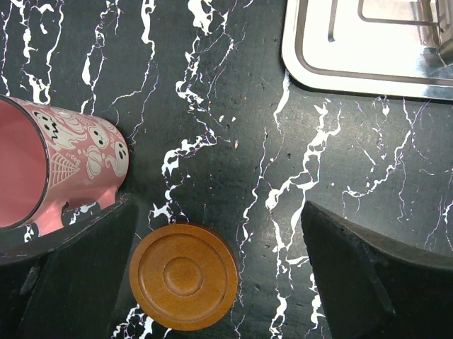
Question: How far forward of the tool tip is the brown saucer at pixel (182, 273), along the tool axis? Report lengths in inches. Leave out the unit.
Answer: 0.7

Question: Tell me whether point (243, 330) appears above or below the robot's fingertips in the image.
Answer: below

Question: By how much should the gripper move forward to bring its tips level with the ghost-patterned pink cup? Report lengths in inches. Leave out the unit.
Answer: 1.5

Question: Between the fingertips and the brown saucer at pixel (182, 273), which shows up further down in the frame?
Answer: the brown saucer at pixel (182, 273)

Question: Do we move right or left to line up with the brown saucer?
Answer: left

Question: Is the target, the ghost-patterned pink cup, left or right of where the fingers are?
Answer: left

